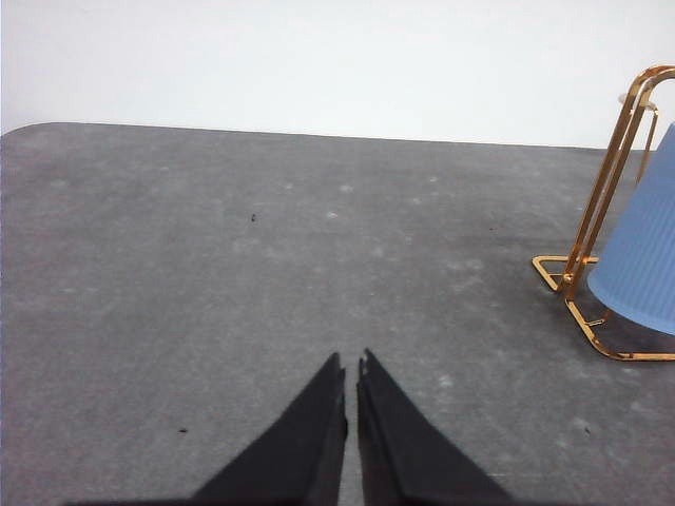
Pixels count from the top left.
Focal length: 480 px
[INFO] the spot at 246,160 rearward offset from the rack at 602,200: 27 cm
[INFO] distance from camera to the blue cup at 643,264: 28 cm
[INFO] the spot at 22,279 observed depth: 35 cm
